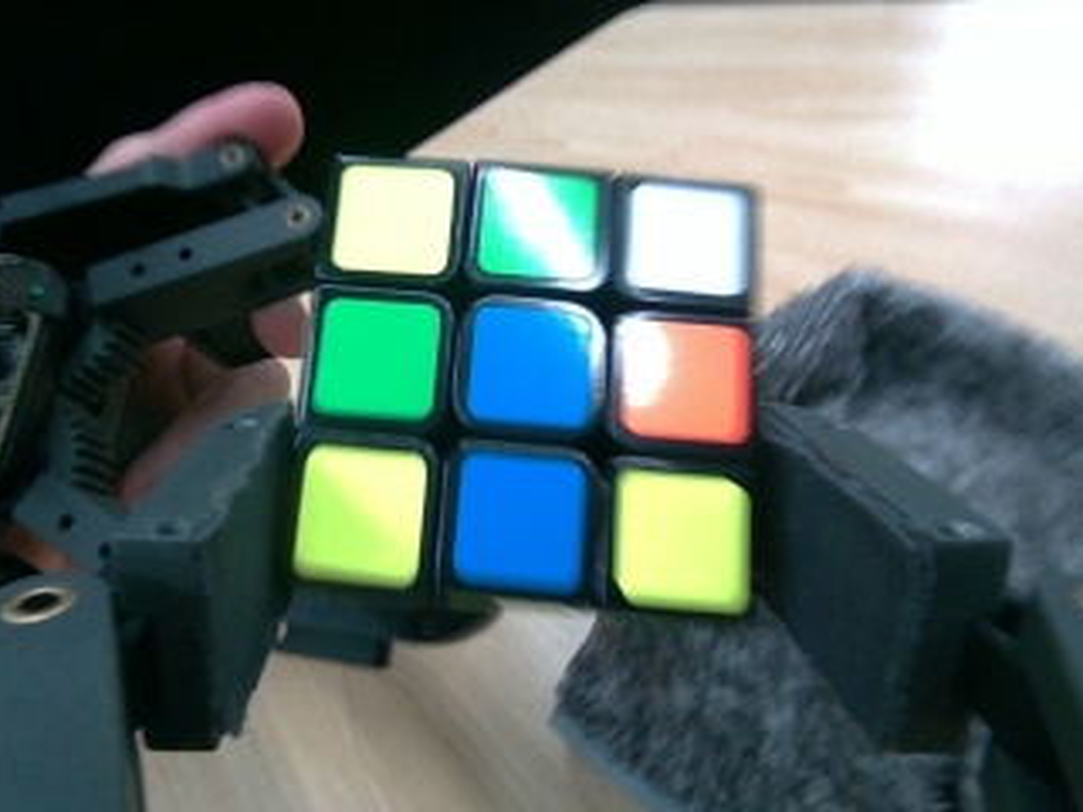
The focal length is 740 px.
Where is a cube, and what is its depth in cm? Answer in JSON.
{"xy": [526, 407], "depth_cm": 8.6}
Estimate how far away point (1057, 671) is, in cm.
5.5
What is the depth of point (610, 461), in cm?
8.6
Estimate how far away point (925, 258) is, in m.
0.271
